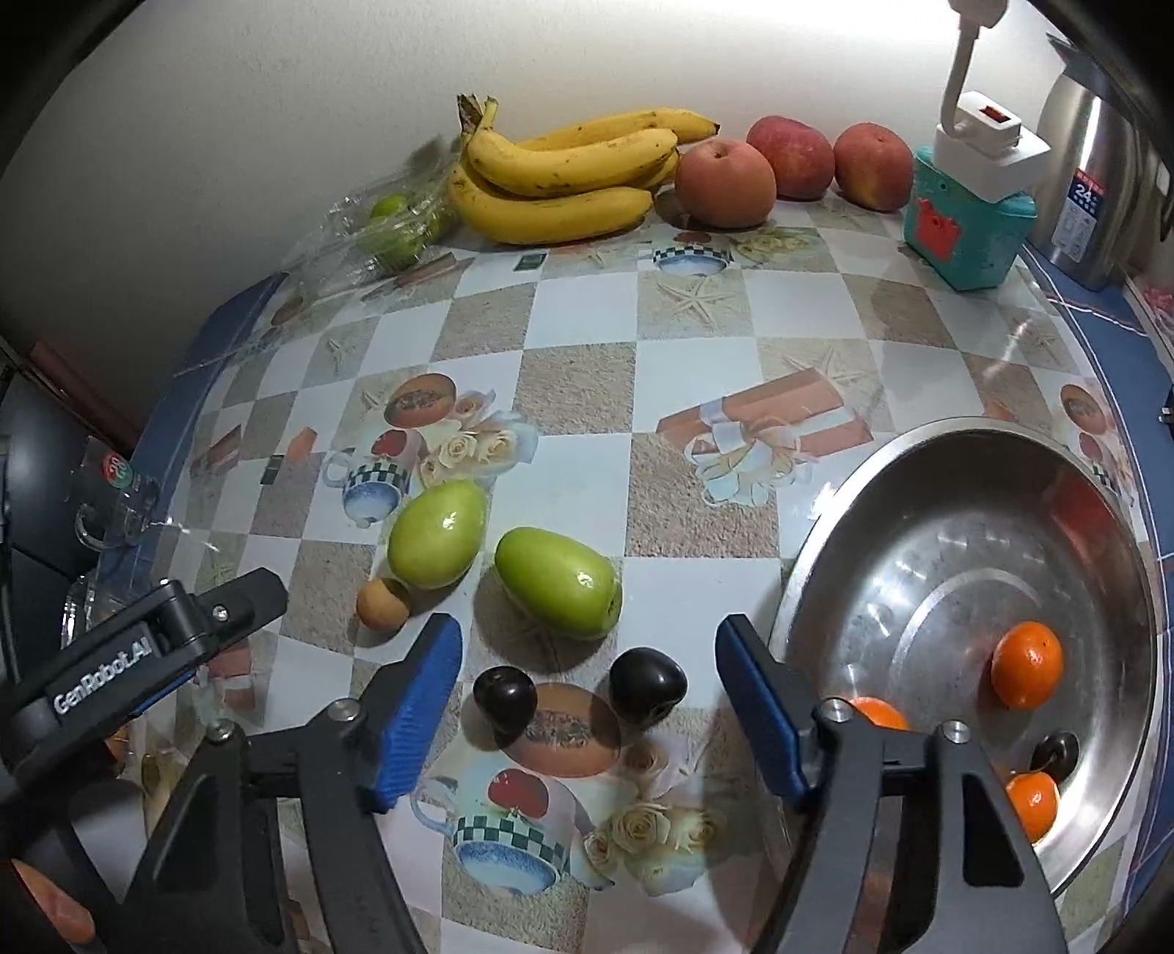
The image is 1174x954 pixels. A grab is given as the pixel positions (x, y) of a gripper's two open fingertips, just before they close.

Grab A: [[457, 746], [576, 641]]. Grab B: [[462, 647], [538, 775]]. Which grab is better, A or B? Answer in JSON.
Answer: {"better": "B", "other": "blocked"}

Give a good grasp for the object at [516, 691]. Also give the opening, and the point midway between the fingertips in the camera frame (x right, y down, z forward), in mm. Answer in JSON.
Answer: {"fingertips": [[514, 641], [516, 757]], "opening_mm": 49, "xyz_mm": [-28, 79, 170]}

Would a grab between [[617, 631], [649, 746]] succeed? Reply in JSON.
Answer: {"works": false, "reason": "blocked"}

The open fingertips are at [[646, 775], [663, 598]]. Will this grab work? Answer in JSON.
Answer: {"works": true}

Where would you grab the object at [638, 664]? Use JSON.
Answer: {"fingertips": [[574, 705], [724, 660]]}

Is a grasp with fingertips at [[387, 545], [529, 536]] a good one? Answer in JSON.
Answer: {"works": false, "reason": "blocked"}

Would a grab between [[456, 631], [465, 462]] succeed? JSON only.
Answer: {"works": true}

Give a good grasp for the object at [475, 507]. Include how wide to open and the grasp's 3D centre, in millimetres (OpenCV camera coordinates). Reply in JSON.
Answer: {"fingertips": [[445, 478], [445, 623]], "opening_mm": 73, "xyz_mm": [-66, 20, 203]}

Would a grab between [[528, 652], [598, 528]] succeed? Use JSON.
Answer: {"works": true}

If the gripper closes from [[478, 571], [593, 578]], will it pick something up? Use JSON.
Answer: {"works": false, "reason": "finger_hits_object"}

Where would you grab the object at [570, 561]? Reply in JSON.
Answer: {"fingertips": [[533, 652], [591, 528]]}

